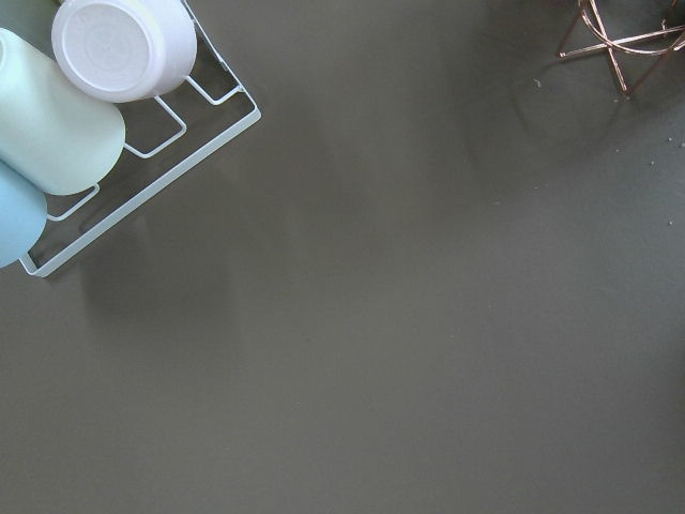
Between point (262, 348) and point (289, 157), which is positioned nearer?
point (262, 348)

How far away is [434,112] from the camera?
1.322 feet

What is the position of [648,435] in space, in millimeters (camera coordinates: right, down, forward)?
(213, 123, 347)

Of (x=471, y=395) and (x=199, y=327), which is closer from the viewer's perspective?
(x=471, y=395)

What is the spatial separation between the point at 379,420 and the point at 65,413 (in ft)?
0.802

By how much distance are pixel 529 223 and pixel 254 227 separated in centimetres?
21.5

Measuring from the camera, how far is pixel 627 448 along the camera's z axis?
347 mm

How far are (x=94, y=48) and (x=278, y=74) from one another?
0.183 m

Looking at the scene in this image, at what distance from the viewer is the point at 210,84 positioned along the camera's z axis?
42.4 centimetres

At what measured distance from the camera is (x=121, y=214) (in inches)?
16.17

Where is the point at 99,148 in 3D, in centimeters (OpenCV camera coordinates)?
(-15.4, -7.0, 31.4)

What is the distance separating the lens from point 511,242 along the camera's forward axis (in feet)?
1.244

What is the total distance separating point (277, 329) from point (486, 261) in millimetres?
168

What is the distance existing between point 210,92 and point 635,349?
0.389m

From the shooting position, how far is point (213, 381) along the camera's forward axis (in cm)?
38.2

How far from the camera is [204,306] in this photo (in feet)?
1.290

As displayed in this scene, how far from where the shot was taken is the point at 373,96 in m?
0.410

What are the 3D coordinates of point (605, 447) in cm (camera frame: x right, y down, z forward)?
(18.4, 13.1, 34.8)

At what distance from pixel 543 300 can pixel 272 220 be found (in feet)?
0.711

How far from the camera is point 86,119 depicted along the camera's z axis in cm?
29.9
